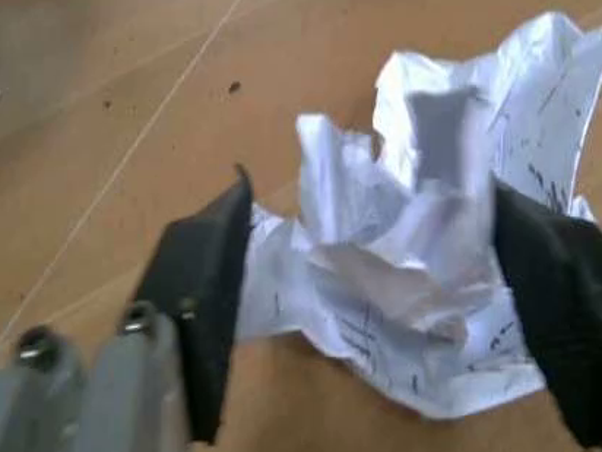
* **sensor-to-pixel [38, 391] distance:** 82 mm
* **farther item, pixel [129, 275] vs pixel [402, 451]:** Pixel [129, 275]
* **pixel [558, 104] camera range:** 153 mm
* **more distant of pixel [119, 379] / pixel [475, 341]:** Pixel [475, 341]
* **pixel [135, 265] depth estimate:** 229 mm
